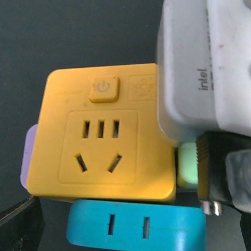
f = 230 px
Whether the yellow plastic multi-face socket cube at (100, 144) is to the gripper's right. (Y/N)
N.
